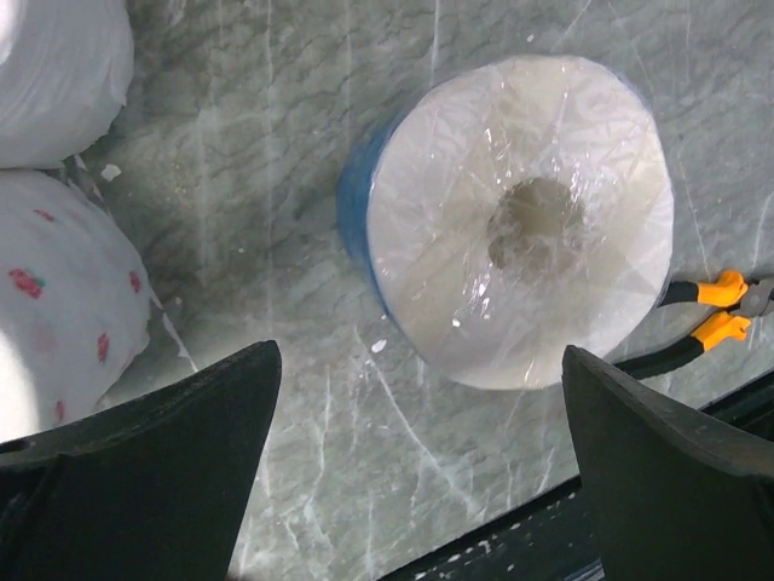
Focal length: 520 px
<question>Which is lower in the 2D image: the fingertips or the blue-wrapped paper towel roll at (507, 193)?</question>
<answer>the fingertips</answer>
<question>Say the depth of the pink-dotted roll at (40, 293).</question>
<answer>around 14.4cm</answer>
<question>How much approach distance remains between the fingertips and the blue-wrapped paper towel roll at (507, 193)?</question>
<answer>around 4.6cm</answer>
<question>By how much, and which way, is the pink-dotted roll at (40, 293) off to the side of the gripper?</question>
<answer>left by 10.5cm</answer>
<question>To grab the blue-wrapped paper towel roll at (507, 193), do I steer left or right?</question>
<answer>right</answer>
